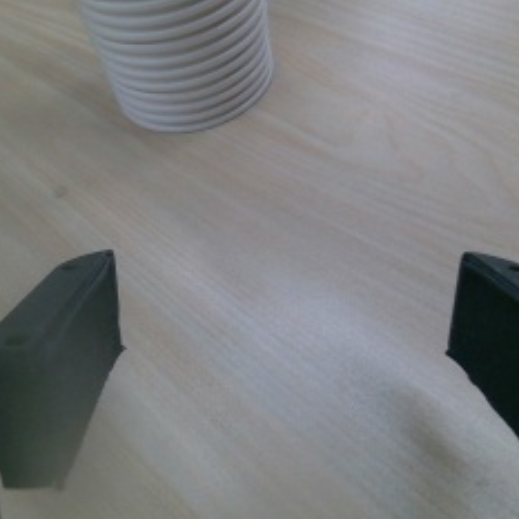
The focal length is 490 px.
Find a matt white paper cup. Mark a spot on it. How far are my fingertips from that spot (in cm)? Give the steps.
Where the fingertips would meet: pixel (280, 279), depth: about 11.2 cm
Matt white paper cup: pixel (179, 34), depth: about 16.7 cm
Ahead = object depth - fingertip depth = 16.7 - 11.2 = 5.5 cm
Right of the fingertips: about -3.1 cm
Down from the fingertips: about -8.2 cm
Distance = sqrt(ahead^2 + right^2 + down^2) = sqrt(5.5^2 + (-3.1)^2 + (-8.2)^2) = 10.3 cm
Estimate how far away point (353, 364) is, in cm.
13.6
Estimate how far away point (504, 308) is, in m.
0.081
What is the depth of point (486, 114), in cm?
18.0
